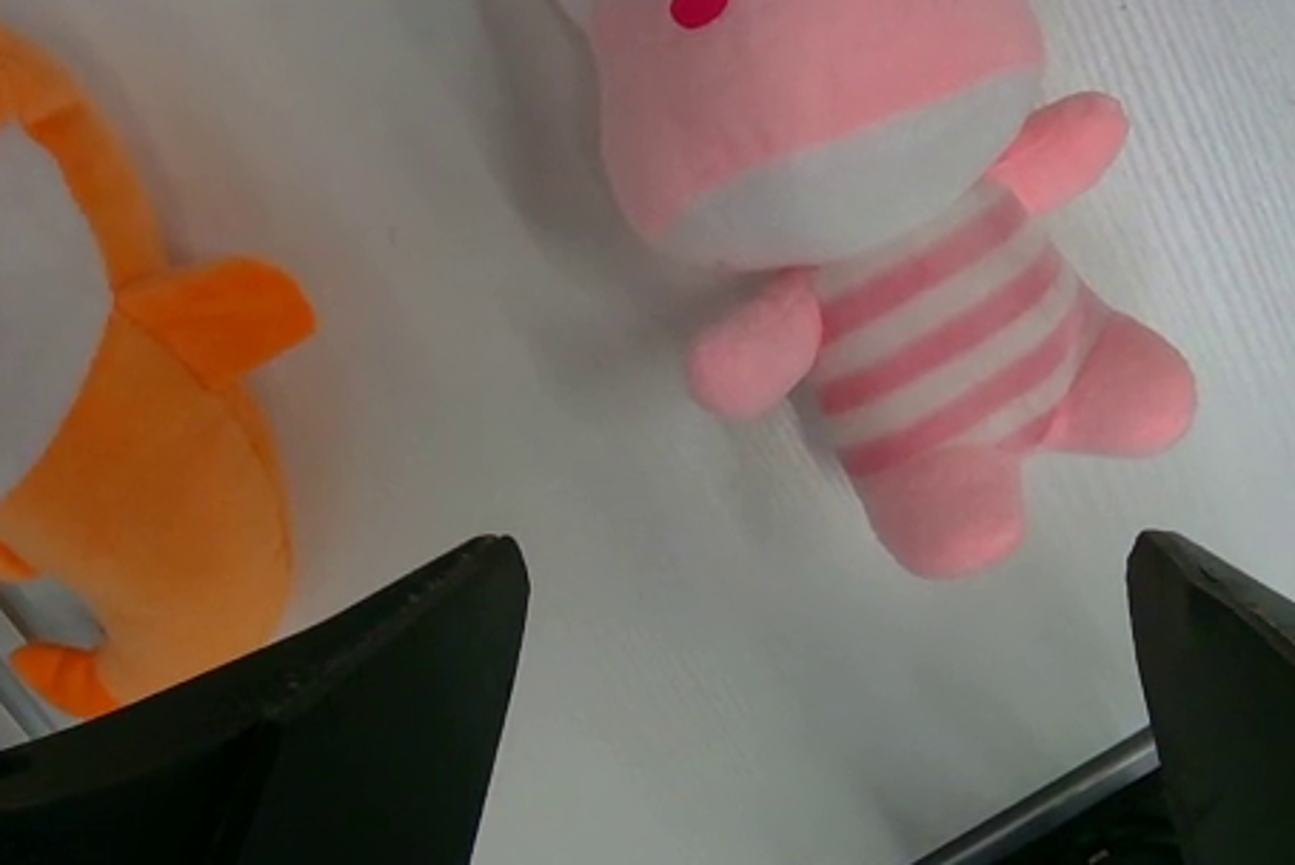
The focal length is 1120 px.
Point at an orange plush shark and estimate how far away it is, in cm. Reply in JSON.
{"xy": [75, 421], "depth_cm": 24.5}
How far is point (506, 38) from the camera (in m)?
0.31
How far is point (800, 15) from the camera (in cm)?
23.9
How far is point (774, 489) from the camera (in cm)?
34.9
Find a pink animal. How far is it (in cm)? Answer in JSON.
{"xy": [817, 47], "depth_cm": 24.1}
